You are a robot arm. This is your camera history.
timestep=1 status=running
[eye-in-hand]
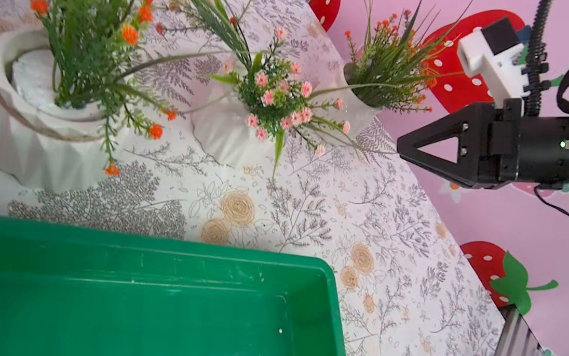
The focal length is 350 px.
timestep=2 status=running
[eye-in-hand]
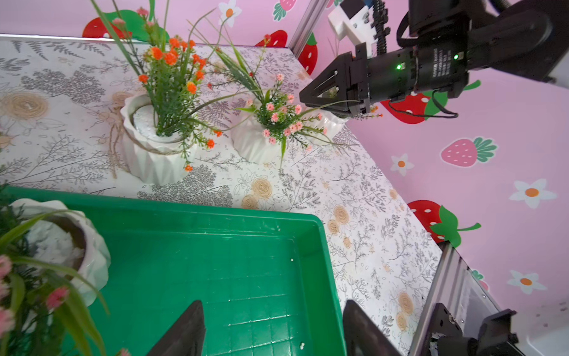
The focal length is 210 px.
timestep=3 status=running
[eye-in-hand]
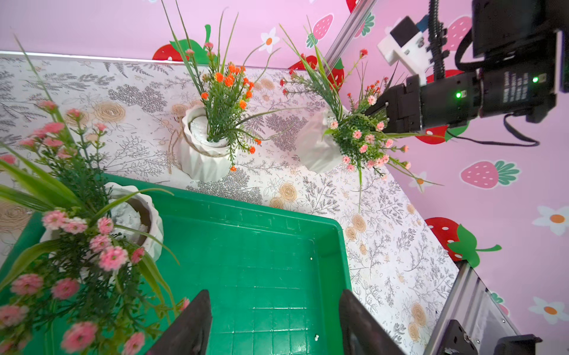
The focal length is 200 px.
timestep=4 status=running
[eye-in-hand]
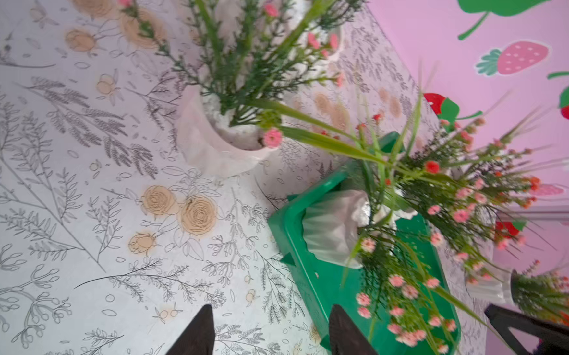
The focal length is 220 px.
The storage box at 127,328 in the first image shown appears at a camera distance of 0.265 m.
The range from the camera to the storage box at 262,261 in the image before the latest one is 0.308 m.
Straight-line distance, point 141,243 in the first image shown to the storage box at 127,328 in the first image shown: 0.071 m.
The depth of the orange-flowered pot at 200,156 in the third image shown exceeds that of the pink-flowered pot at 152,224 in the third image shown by 0.067 m.
